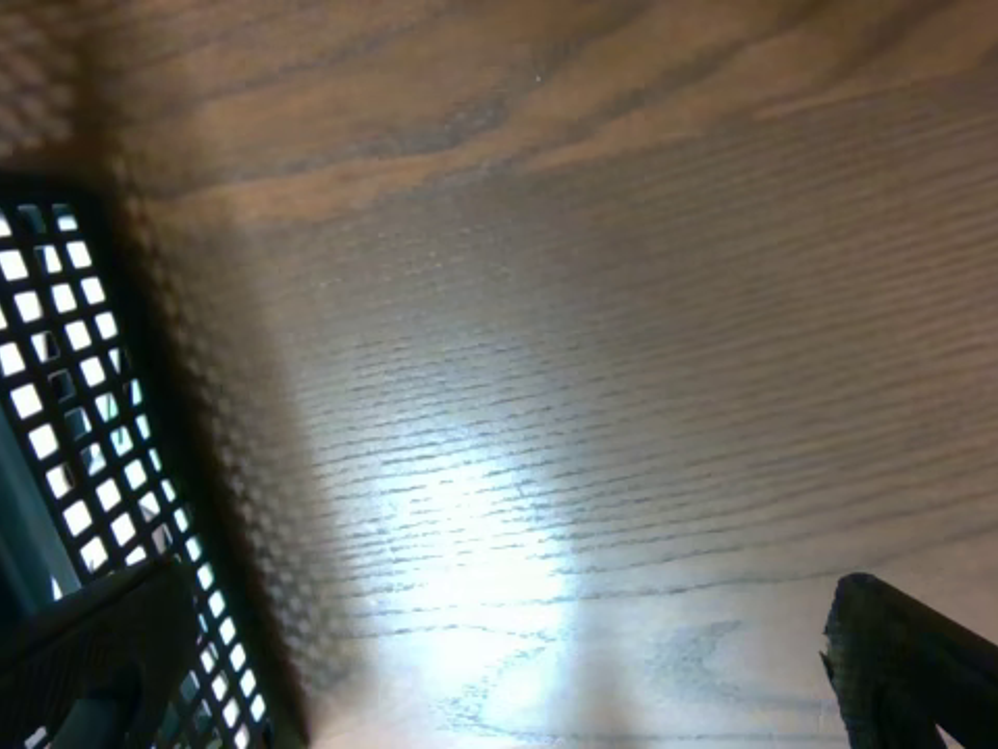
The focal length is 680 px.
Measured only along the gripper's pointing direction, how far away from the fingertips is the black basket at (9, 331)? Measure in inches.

Around 3.9 in

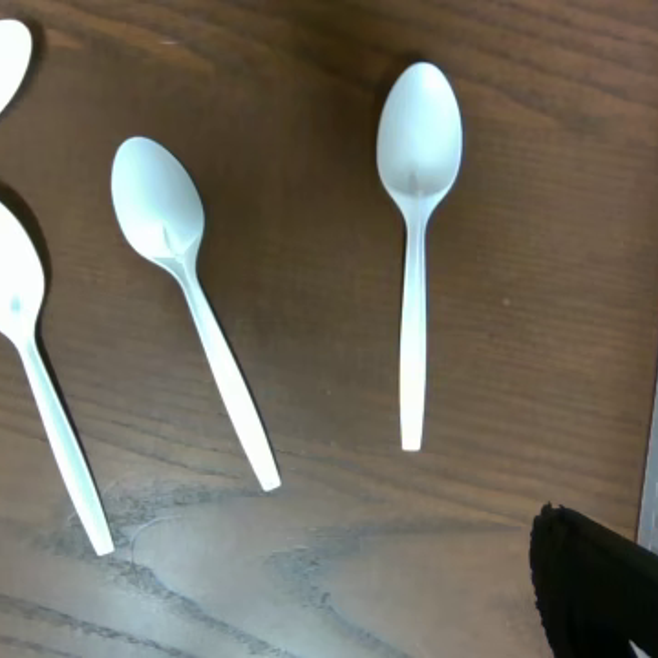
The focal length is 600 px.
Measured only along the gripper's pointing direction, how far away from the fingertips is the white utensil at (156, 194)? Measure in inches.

Around 7.5 in

